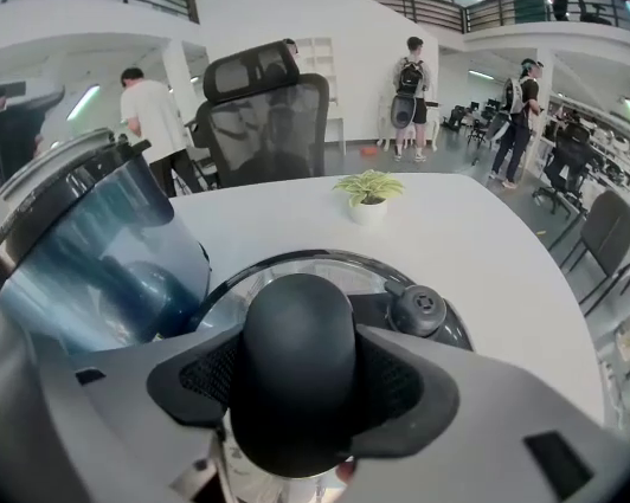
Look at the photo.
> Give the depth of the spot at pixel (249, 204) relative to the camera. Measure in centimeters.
The spot at pixel (249, 204) sits about 36.1 centimeters away.
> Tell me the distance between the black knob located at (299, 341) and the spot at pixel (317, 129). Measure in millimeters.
Best guess: 690 millimeters.
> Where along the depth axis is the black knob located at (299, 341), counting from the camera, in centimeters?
It's 7.5 centimeters away.
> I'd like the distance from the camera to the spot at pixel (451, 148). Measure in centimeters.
It's 276.8 centimeters away.
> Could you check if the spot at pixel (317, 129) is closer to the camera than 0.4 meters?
no
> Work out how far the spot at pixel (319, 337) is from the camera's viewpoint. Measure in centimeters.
7.6 centimeters, roughly.
